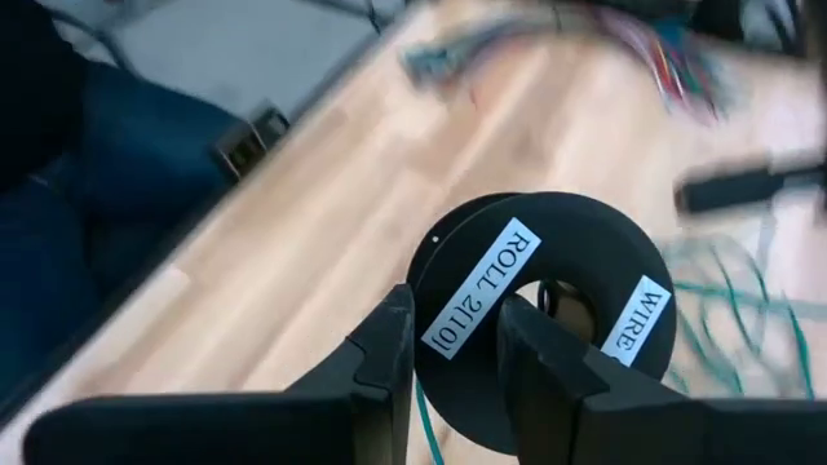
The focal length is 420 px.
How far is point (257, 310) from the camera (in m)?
0.36
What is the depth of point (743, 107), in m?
0.45
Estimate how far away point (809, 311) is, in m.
0.33
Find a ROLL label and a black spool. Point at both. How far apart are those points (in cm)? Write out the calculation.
ROLL label: pixel (467, 309), depth ~ 10.2 cm
Black spool: pixel (596, 253), depth ~ 10.6 cm
Offset in the image plane ~ 3.6 cm
Depth offset = 10.6 - 10.2 = 0.4 cm
Straight-line distance = sqrt(offset in the image plane**2 + depth offset**2) = sqrt(3.6**2 + 0.4**2) = 3.6 cm
